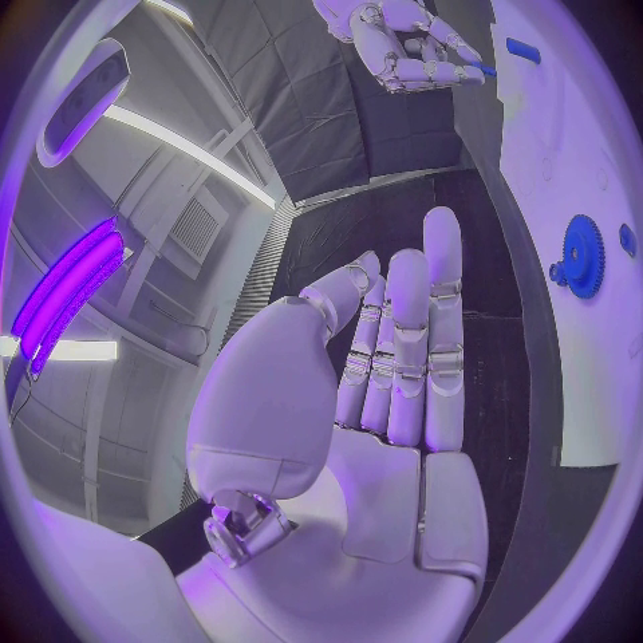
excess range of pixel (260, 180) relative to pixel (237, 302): 0.79 m.
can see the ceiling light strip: Yes.
